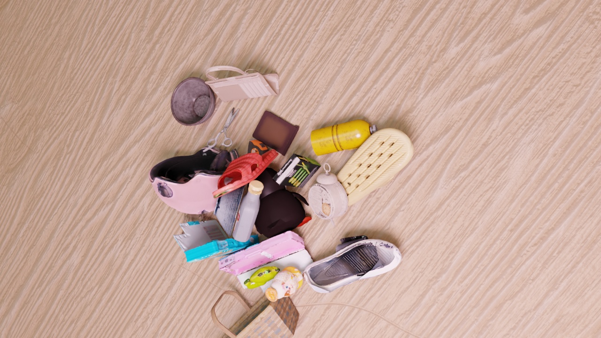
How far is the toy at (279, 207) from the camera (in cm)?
112.8
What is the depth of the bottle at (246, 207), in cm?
106.5
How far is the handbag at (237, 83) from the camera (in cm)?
116.9
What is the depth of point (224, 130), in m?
1.227
